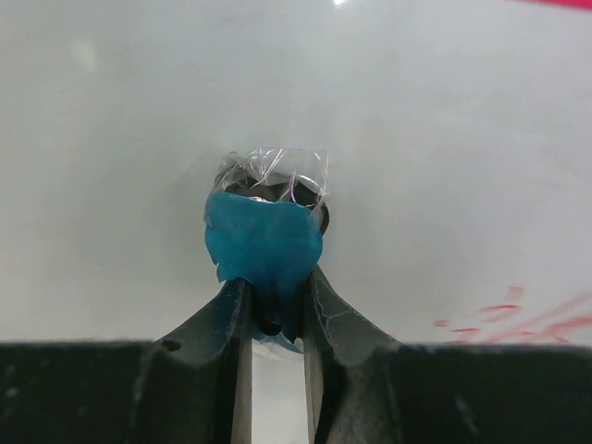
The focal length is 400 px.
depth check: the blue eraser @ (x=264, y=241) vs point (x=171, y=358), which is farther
blue eraser @ (x=264, y=241)
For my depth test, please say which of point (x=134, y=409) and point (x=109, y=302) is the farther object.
point (x=109, y=302)
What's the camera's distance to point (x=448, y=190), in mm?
169
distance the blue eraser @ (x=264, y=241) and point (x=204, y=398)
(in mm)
62
